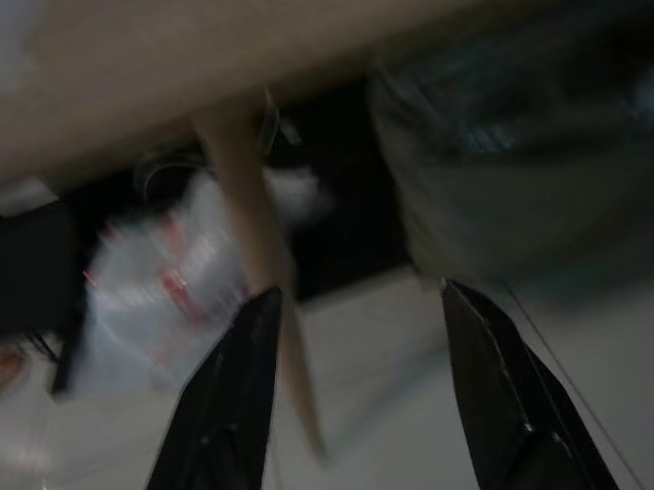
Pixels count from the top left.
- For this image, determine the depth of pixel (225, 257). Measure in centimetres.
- 82.7 centimetres
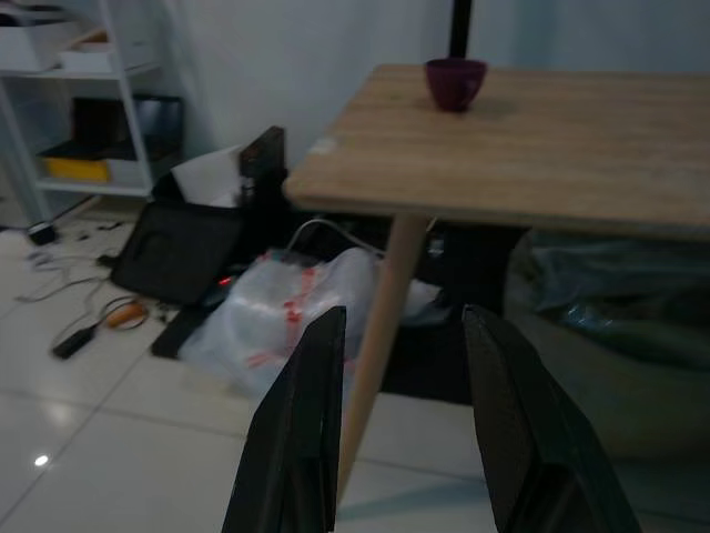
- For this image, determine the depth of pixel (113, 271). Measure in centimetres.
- 149.7 centimetres
